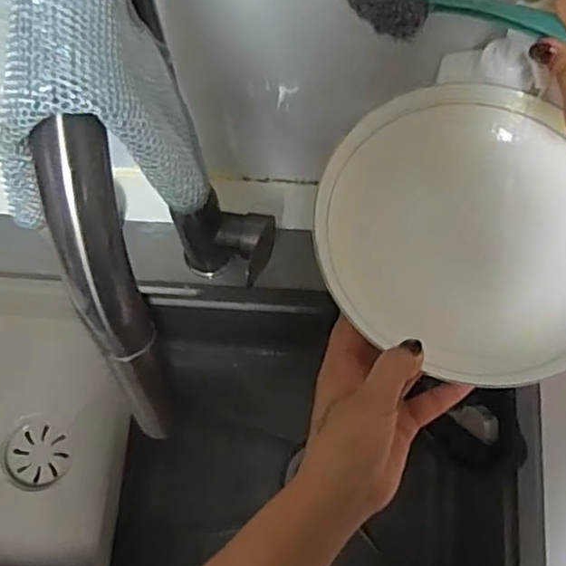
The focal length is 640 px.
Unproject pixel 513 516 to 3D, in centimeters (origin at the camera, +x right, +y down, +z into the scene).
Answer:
(21.2, 21.7, 58.0)

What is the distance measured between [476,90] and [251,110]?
223 millimetres

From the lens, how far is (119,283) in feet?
0.864

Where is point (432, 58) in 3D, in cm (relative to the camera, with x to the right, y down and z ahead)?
(11.4, -16.9, 51.6)

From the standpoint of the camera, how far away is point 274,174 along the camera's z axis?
68.8 centimetres

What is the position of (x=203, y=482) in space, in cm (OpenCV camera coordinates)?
(-10.9, 27.2, 84.4)

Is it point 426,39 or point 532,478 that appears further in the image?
point 532,478

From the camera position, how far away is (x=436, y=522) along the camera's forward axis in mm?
749

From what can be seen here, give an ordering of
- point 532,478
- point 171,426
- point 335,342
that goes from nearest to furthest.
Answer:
1. point 335,342
2. point 532,478
3. point 171,426

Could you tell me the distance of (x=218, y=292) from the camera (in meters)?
0.696

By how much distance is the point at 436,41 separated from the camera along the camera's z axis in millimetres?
508

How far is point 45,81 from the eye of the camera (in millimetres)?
218

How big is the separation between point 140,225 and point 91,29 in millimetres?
442

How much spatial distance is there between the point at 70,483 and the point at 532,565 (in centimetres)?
47.9

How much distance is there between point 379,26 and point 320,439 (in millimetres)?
236

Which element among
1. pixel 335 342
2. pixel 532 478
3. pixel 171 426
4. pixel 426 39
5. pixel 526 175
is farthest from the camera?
pixel 171 426

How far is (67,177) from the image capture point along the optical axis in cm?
23.4

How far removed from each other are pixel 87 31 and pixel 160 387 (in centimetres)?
63.8

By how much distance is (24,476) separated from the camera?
2.306 feet

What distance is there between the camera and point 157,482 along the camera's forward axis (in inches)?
32.07

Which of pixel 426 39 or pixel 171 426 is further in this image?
pixel 171 426

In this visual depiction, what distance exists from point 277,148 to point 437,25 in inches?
8.08
